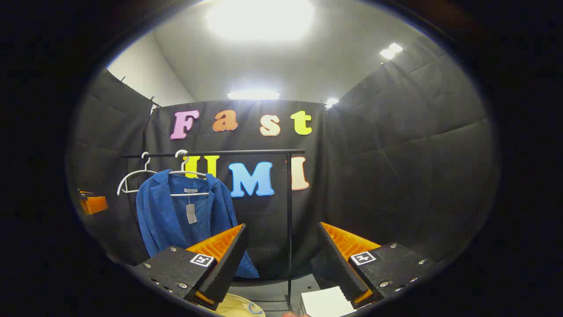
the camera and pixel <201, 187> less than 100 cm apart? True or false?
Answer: true
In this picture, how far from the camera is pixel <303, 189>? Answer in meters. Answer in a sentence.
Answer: In camera coordinates, pixel <303, 189> has a depth of 1.116 m.
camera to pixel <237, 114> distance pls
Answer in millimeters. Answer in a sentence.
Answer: Pixel <237, 114> lies at roughly 1171 mm from the camera.
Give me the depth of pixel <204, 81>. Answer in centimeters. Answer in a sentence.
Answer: Pixel <204, 81> sits 210.9 cm from the camera.
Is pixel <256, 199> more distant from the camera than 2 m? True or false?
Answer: false
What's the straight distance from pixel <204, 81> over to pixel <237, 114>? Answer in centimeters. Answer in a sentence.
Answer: The distance separating pixel <204, 81> and pixel <237, 114> is roughly 204.3 cm.
